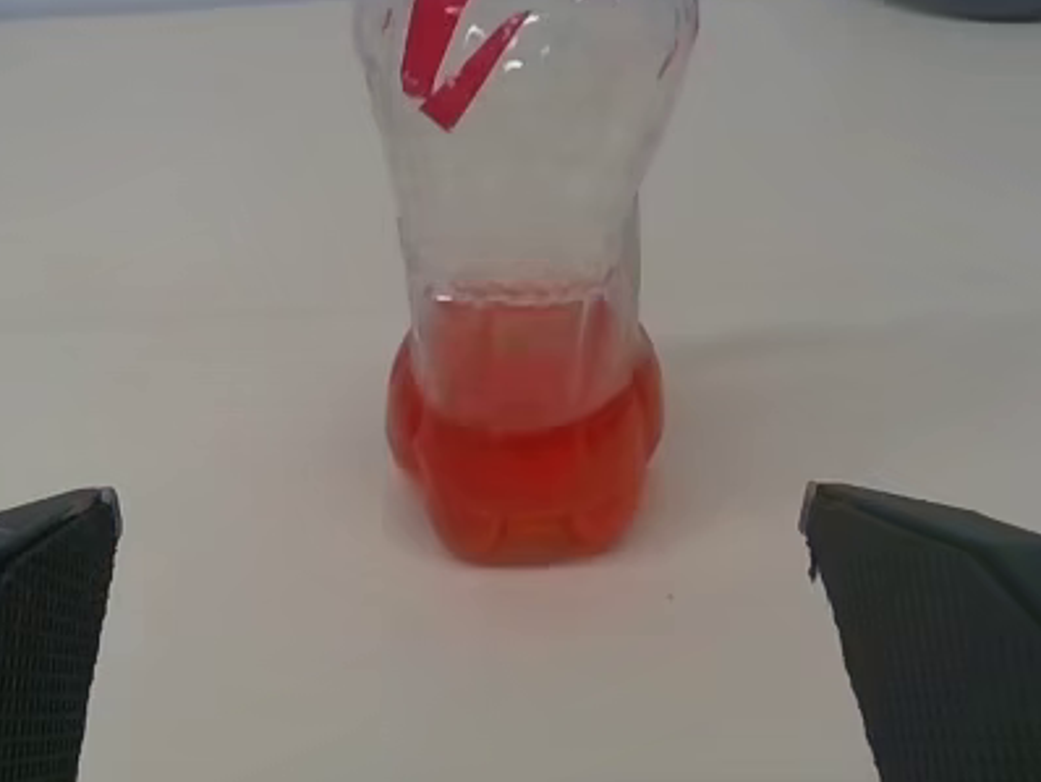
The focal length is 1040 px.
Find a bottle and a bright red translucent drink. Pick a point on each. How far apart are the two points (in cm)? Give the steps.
Bottle: at (524, 19), depth ~ 15.9 cm
Bright red translucent drink: at (529, 438), depth ~ 20.2 cm
Gap in the image plane ~ 6.5 cm
Depth gap = 20.2 - 15.9 = 4.3 cm
Straight-line distance = sqrt(gap in the image plane**2 + depth gap**2) = sqrt(6.5**2 + 4.3**2) = 7.8 cm
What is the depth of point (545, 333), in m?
0.193
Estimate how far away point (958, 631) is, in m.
0.076
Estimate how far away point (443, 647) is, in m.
0.201
